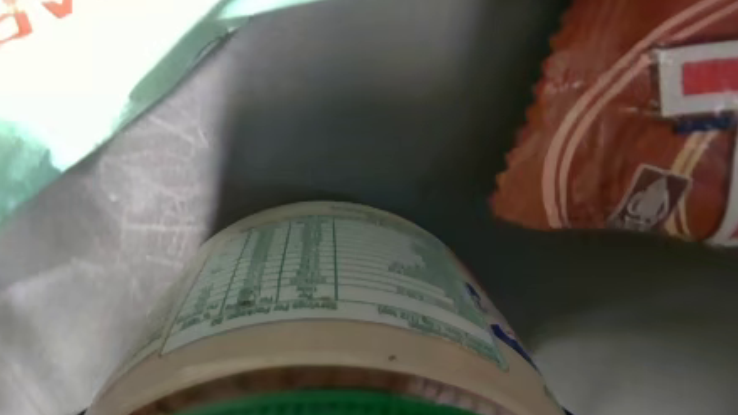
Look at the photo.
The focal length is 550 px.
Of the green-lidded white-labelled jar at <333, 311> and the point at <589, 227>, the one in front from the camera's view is the green-lidded white-labelled jar at <333, 311>.
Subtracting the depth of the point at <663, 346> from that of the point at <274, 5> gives -4 cm.
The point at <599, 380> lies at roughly 12 cm from the camera.
